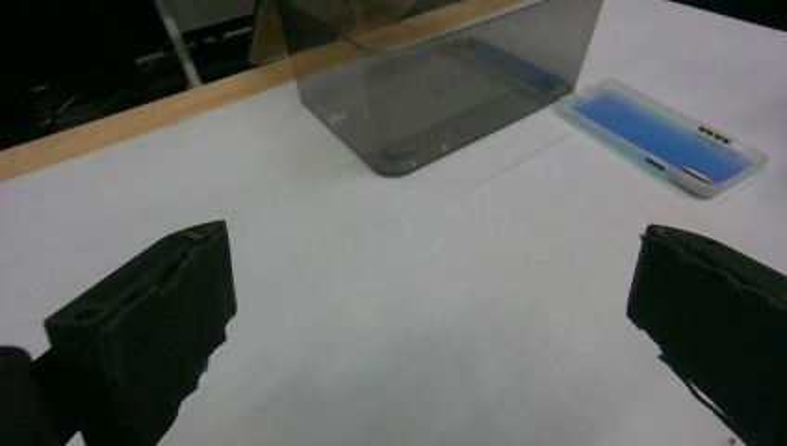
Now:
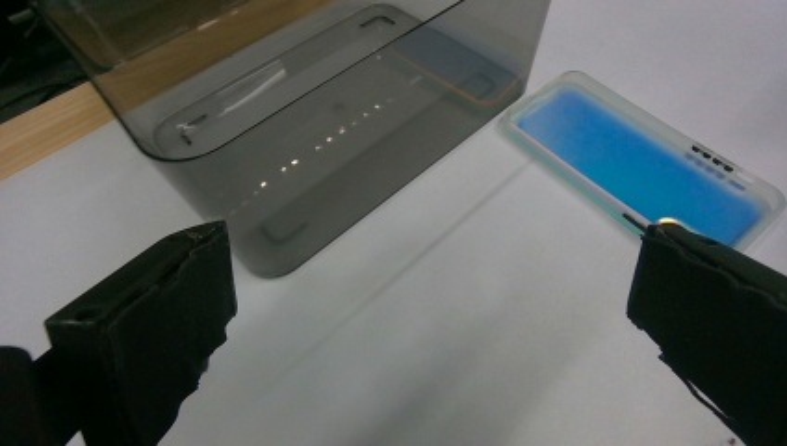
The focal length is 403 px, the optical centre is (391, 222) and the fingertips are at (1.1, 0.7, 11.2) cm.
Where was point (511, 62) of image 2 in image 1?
[563, 73]
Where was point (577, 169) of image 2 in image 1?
[615, 133]
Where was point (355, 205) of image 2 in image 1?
[451, 139]
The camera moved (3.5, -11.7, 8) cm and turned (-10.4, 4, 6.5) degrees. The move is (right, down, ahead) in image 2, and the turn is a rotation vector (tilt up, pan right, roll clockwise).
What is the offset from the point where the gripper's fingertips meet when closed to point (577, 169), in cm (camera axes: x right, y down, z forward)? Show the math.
In image 1: (615, 133)
Lens distortion: small
Without the rotation = (615, 133) rotated by (10.4, -4, -6.5) degrees = (576, 32)
Disparity in y = 32 - 169 = -137 px
Pixels from centre = 32 - 222 = -190 px
Depth = (focal length · move down - pixels from centre · move ahead) / disparity = (403 · (-11.7) - (-190) · 8) / (-137) = (-4715.1 - (-1520)) / (-137) = -3195.1 / (-137) = 23.3 cm
Right of the camera = (x - centre x) · depth / focal length = (577 - 391) · 23.3 / 403 = 10.8 cm
Down from the camera = (y - centre y) · depth / focal length = (169 - 222) · 23.3 / 403 = -3.1 cm
Offset = (right, down, depth) - fingertips = (10.8, -3.1, 23.3) - (1.1, 0.7, 11.2) = (9.7, -3.8, 12.1) cm
Between the fingers? no
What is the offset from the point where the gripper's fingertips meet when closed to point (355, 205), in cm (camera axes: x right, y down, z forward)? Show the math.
In image 1: (451, 139)
Lens distortion: small
Without the rotation = (451, 139) rotated by (10.4, -4, -6.5) degrees = (411, 55)
Disparity in y = 55 - 205 = -150 px
Pixels from centre = 55 - 222 = -167 px
Depth = (focal length · move down - pixels from centre · move ahead) / disparity = (403 · (-11.7) - (-167) · 8) / (-150) = (-4715.1 - (-1336)) / (-150) = -3379.1 / (-150) = 22.5 cm
Right of the camera = (x - centre x) · depth / focal length = (355 - 391) · 22.5 / 403 = -2.0 cm
Down from the camera = (y - centre y) · depth / focal length = (205 - 222) · 22.5 / 403 = -0.9 cm
Offset = (right, down, depth) - fingertips = (-2.0, -0.9, 22.5) - (1.1, 0.7, 11.2) = (-3.1, -1.6, 11.3) cm
Between the fingers? no
